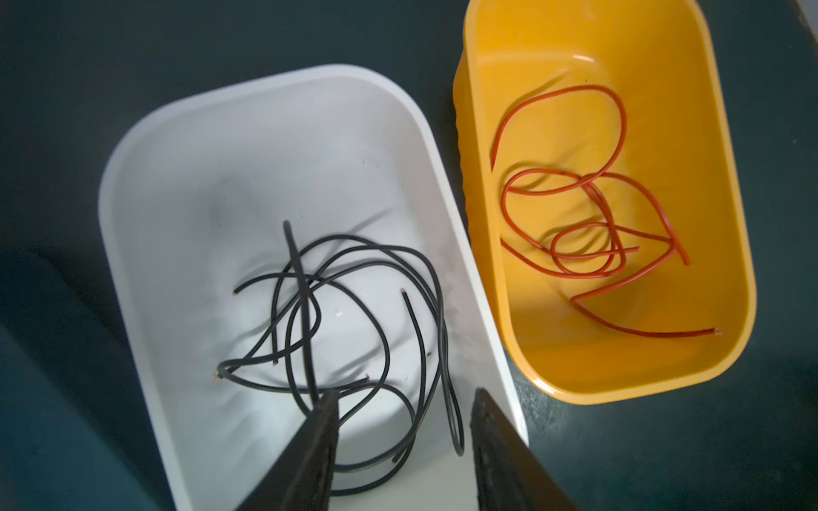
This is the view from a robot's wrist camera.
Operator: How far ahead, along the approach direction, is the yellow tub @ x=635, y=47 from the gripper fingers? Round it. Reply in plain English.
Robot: Measured along the approach axis, the fingertips are short of the yellow tub @ x=635, y=47 by 19cm.
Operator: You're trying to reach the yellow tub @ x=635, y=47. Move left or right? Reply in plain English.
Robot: To center on the yellow tub @ x=635, y=47, the arm must translate right.
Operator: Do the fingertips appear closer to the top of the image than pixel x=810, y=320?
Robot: No.
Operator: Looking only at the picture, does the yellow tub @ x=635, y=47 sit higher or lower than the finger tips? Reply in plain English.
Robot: In the picture, the yellow tub @ x=635, y=47 appears higher than the finger tips.
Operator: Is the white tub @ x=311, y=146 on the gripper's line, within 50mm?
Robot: no
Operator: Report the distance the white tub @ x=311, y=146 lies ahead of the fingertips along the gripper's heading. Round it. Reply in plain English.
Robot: For the fingertips to be even with the white tub @ x=311, y=146, the arm must advance 14cm.
